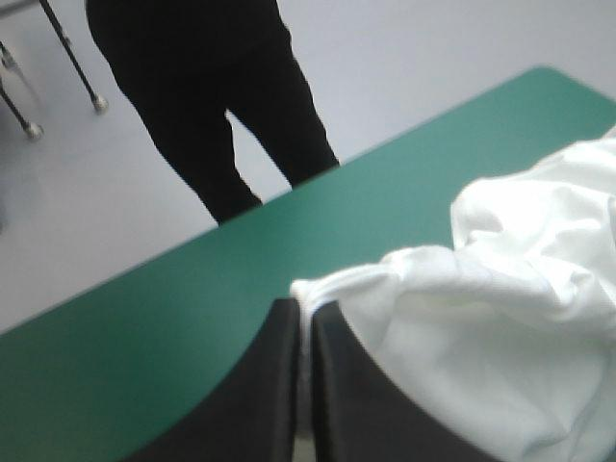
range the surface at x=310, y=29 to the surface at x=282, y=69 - 1.99 meters
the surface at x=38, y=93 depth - 3.05 meters
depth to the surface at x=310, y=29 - 2.90 meters
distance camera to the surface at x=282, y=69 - 1.07 meters
